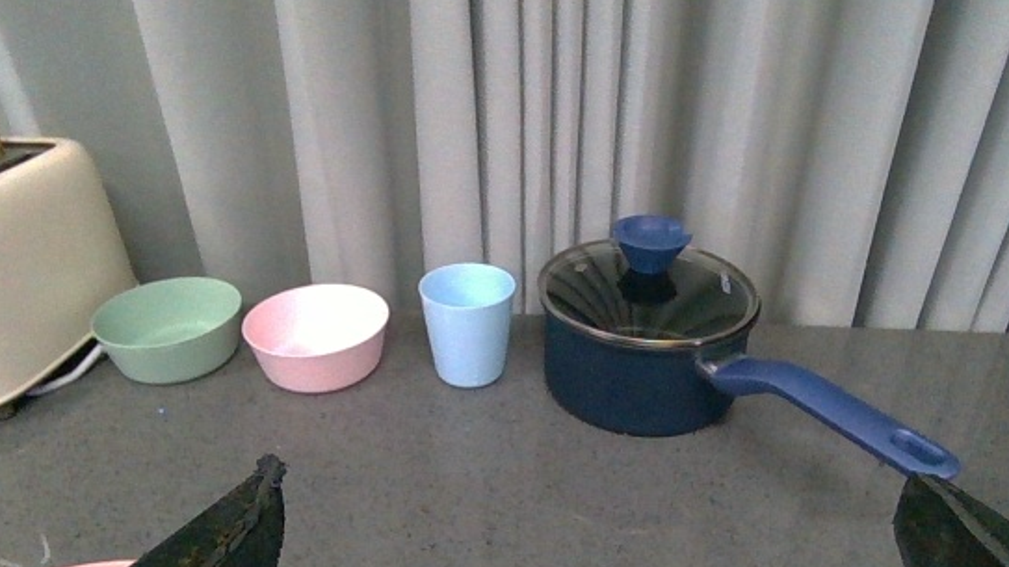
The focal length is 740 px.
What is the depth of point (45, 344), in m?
0.590
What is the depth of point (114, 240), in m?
0.662
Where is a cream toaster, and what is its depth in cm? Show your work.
Location: (26, 244)
Endpoints: (33, 140), (33, 385)
Size in pixels = 385 − 140 = 245 px
Actual size ≈ 20.6 cm
Depth = focal length × actual size / size in pixels = 740 × 20.6 / 245 = 62.2 cm
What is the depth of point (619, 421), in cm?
55.1
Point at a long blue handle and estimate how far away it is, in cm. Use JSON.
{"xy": [864, 424], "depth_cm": 42.1}
